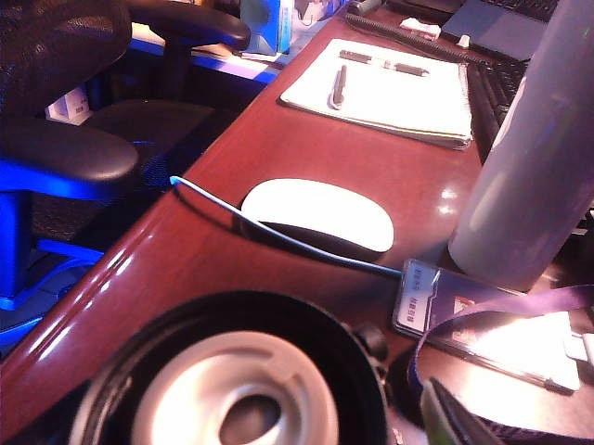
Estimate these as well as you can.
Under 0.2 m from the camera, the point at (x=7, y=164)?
No

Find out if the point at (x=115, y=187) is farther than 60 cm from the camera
No

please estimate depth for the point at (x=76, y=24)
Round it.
Approx. 0.78 m

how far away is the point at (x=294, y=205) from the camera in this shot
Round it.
Approx. 0.32 m

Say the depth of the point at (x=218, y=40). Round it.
Approx. 0.87 m

